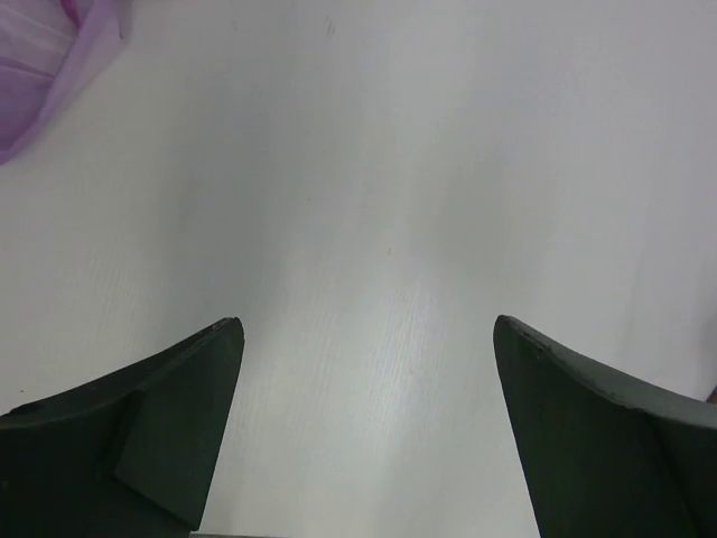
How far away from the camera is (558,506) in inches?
3.87

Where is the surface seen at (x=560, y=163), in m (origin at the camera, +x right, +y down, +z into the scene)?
(0.198, -0.108, 0.439)

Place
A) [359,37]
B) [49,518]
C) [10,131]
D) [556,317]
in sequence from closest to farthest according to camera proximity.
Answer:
1. [49,518]
2. [10,131]
3. [359,37]
4. [556,317]

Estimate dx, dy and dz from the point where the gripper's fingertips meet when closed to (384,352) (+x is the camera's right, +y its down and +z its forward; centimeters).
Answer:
(1.8, 5.6, 25.1)

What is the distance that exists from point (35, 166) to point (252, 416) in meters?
0.256

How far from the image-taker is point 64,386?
33.5cm

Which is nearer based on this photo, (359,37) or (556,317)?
(359,37)

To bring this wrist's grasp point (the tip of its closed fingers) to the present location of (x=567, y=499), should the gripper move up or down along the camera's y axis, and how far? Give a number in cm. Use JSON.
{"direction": "down", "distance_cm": 3.1}

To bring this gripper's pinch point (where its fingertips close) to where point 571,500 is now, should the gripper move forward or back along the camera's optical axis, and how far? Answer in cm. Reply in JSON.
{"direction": "back", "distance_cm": 5.7}

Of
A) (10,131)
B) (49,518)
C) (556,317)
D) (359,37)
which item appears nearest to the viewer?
(49,518)

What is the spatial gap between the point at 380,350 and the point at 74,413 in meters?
0.339

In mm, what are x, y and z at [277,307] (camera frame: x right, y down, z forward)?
(-74, 32, 373)

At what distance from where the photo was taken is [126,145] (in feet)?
1.103

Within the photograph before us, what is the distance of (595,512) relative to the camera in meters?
0.083

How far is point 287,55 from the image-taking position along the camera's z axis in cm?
36.4

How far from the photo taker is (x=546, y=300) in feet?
1.450

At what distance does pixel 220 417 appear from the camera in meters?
0.127

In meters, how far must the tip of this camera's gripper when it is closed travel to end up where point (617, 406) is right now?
0.086

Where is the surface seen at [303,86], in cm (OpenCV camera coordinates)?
(-5.2, -15.4, 36.8)

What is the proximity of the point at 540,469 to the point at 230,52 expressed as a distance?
1.200 ft

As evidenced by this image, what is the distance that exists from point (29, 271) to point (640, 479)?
0.391 metres

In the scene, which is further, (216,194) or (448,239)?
(448,239)

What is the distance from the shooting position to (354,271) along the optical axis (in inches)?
15.28

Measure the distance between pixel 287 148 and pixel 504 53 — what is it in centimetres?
23.1

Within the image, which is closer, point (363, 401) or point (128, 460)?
point (128, 460)

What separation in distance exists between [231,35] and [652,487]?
393 mm

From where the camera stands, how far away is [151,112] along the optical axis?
0.339m
